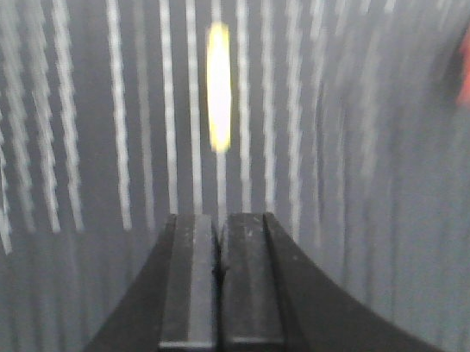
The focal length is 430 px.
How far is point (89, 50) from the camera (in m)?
0.266
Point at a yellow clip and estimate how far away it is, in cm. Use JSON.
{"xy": [217, 80], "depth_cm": 24.4}
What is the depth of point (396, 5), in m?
0.265
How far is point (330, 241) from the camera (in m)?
0.285
